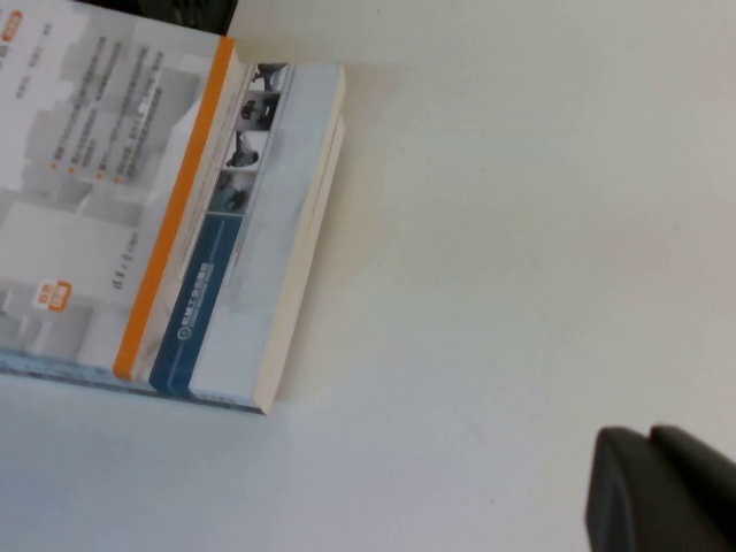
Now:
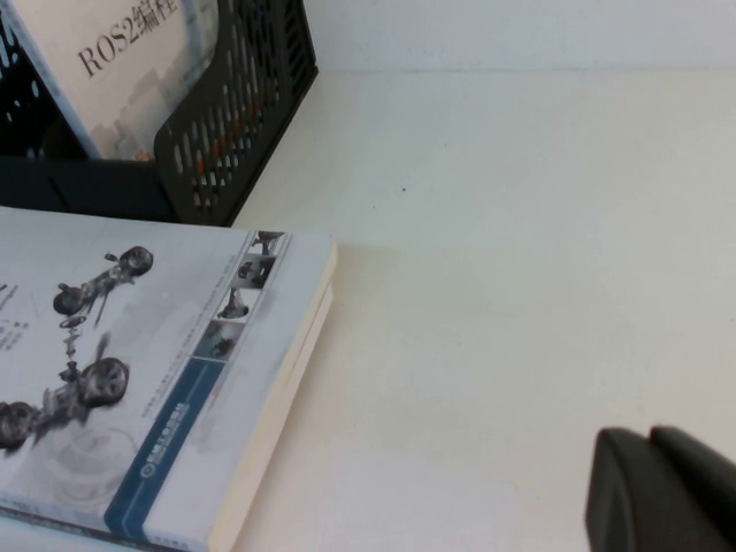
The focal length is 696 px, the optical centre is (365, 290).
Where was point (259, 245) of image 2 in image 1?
[260, 80]
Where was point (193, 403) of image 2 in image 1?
[217, 261]
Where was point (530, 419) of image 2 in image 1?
[559, 247]
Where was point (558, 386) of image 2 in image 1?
[587, 211]
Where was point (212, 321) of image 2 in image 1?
[221, 171]
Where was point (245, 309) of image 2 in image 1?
[254, 156]
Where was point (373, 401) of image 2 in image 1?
[396, 240]
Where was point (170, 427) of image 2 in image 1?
[199, 288]
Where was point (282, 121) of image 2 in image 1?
out of view
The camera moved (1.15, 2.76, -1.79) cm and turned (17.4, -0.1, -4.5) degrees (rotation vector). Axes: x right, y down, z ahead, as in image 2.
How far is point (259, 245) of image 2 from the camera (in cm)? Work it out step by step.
Match in image 1: (260, 80)
Lens distortion: small
Corrected for the turn = (260, 80) rotated by (-17.4, 0.1, 4.5) degrees = (274, 290)
Shift in y = 290 - 245 = 45 px
Pixels from centre = 290 - 290 = 0 px
Depth = (focal length × move down - pixels from centre × move ahead) / shift = (696 × 2.76 - 0 × (-1.79)) / 45 = (1920.96 - 0) / 45 = 1920.96 / 45 = 42.7 cm
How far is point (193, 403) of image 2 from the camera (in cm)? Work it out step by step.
Match in image 1: (217, 261)
Lens distortion: small
Corrected for the turn = (217, 261) rotated by (-17.4, 0.1, 4.5) degrees = (208, 464)
Shift in y = 464 - 403 = 61 px
Pixels from centre = 464 - 290 = 174 px
Depth = (focal length × move down - pixels from centre × move ahead) / shift = (696 × 2.76 - 174 × (-1.79)) / 61 = (1920.96 - (-311.46)) / 61 = 2232.42 / 61 = 36.6 cm
